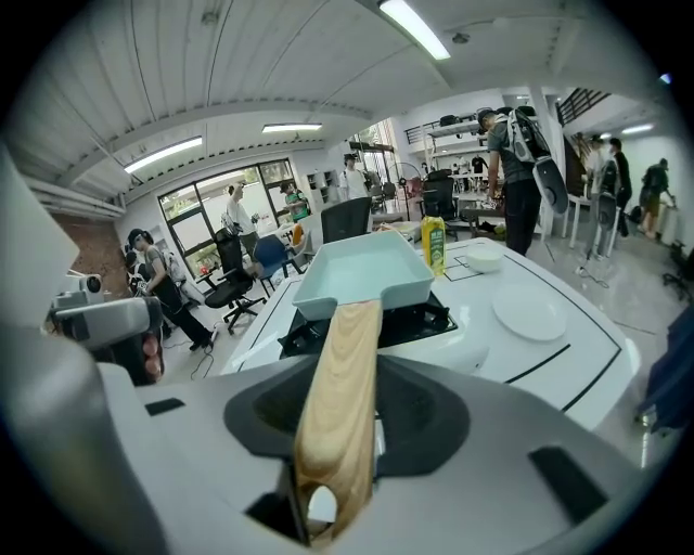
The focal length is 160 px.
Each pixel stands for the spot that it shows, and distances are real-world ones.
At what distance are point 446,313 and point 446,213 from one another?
281.4 centimetres

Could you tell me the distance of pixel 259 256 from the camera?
2.062 metres

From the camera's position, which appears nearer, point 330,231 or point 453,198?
point 330,231

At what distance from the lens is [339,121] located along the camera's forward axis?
9.533 feet

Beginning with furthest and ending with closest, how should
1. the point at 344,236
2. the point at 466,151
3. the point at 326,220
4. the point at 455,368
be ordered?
the point at 466,151 → the point at 344,236 → the point at 326,220 → the point at 455,368

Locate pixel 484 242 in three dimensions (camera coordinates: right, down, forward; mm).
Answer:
(481, -113, 470)

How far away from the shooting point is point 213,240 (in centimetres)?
337.2

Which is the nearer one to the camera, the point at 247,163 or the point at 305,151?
the point at 247,163

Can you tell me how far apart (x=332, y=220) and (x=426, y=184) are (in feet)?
7.213

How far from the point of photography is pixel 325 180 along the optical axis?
4052mm

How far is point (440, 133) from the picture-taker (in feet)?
6.913

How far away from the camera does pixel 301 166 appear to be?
3.924 meters

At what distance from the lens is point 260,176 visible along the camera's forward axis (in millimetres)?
3644

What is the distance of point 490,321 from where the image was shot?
0.732 feet

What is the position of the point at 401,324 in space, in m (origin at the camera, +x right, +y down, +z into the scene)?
(0.065, 0.060, 0.185)

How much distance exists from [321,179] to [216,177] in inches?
105.28

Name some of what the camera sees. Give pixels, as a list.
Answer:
- handle (337, 401)
- pan (364, 270)

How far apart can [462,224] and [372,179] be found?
10.857 feet
